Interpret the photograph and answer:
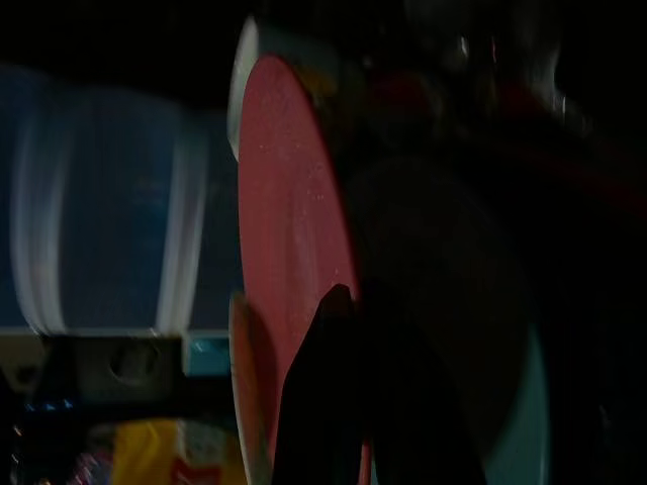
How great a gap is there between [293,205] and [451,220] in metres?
0.072

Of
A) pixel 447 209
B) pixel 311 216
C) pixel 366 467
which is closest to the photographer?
pixel 366 467

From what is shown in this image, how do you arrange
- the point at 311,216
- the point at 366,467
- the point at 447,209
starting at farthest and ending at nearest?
the point at 447,209 → the point at 311,216 → the point at 366,467

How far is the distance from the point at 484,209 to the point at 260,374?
0.521ft

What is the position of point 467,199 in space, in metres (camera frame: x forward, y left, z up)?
(0.193, -0.065, 0.019)

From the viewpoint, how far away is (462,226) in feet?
0.602

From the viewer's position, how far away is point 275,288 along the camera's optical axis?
0.220m

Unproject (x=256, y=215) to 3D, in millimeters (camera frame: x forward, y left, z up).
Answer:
(243, 41, 14)

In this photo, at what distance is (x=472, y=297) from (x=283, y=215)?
91mm

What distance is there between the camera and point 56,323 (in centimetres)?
36.0

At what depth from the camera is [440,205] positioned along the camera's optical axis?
19.8 cm

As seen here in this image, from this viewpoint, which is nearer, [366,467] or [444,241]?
[366,467]

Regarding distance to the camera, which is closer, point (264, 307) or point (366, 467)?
point (366, 467)

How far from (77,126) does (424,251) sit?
30.8cm

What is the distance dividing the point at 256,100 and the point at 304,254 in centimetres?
8.4

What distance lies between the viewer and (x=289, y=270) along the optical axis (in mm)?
193

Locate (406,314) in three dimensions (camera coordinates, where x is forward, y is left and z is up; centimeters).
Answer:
(8.3, -1.6, -1.5)

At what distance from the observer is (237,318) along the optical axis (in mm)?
266

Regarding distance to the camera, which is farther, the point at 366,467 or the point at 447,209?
the point at 447,209

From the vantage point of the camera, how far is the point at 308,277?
165 mm

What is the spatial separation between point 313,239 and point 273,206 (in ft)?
0.222

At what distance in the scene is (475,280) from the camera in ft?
0.575

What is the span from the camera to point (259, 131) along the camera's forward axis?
0.208 meters
